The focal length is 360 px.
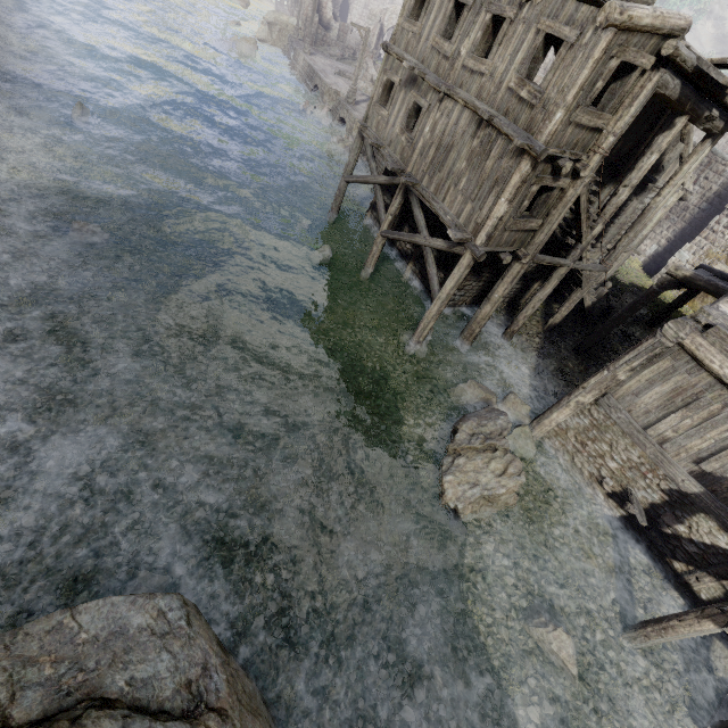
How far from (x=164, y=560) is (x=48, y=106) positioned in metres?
22.4

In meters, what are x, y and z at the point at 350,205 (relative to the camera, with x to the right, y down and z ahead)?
(-0.76, -9.23, 21.17)

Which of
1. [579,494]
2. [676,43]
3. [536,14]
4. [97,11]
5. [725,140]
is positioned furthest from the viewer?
[725,140]

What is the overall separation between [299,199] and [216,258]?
7763mm

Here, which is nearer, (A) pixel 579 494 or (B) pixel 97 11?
(A) pixel 579 494

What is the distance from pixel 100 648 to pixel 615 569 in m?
11.5

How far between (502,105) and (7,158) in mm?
17388

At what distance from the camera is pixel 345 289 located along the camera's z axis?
1548cm

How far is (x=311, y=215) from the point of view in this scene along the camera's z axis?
1900cm

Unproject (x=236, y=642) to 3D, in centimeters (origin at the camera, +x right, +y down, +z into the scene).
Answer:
(-230, 500, 654)

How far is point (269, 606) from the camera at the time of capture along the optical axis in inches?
277

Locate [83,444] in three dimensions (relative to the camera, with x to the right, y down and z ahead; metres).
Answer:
(-6.13, 1.75, 7.95)

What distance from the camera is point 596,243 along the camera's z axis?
1656 centimetres

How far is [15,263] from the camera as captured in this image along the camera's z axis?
10.4m

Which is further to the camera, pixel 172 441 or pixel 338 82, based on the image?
pixel 338 82

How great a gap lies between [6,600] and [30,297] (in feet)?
25.2

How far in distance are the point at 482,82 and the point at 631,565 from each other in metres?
14.2

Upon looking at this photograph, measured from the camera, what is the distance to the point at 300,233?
1747 centimetres

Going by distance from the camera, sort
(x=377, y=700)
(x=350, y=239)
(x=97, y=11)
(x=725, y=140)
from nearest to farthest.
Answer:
1. (x=377, y=700)
2. (x=350, y=239)
3. (x=97, y=11)
4. (x=725, y=140)

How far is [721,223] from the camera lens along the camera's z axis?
18844 millimetres

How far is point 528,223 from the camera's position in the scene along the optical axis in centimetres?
1102

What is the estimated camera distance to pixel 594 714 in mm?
7422

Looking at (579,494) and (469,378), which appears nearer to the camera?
(579,494)
